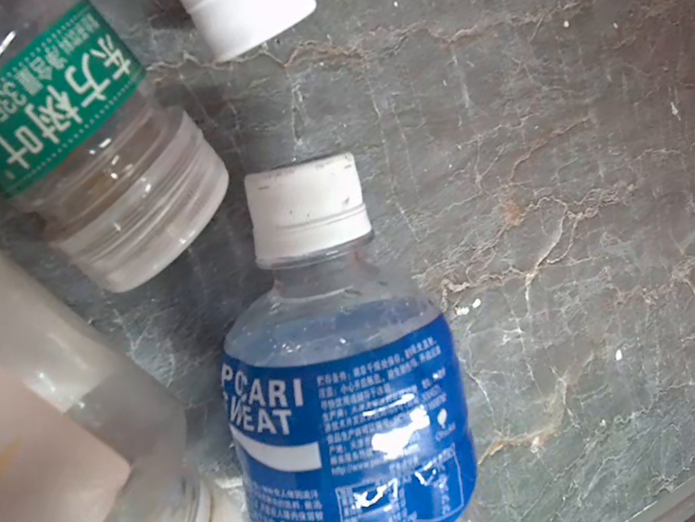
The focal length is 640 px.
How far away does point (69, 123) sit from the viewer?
0.397ft

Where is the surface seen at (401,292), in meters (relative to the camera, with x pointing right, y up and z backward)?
(0.014, -0.007, -0.167)

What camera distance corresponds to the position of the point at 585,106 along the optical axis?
29.2 centimetres

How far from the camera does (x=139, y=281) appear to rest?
0.460 ft

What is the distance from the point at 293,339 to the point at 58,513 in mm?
60

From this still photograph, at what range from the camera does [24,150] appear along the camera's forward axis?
0.121 meters

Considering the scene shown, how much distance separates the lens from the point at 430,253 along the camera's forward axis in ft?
0.795

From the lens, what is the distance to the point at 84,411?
12.2cm

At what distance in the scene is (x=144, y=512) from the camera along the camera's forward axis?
0.128m

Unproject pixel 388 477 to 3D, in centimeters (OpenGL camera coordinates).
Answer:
(0.9, -4.7, -15.5)

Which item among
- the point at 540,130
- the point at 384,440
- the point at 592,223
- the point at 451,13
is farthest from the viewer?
the point at 592,223

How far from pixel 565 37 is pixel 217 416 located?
212mm

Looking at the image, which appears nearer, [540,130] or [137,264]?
[137,264]

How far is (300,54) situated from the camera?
20.5 cm

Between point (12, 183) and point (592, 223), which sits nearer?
point (12, 183)

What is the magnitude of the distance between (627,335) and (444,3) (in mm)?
179

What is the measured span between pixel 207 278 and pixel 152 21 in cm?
7.1

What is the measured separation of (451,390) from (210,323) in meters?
0.075

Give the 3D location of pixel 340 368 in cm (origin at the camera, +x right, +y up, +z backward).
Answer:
(-0.2, -2.3, -15.0)

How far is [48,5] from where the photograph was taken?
4.63 inches

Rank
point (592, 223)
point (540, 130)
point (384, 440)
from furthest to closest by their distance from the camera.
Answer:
point (592, 223), point (540, 130), point (384, 440)

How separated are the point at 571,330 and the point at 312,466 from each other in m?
0.178

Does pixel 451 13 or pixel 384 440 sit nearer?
pixel 384 440
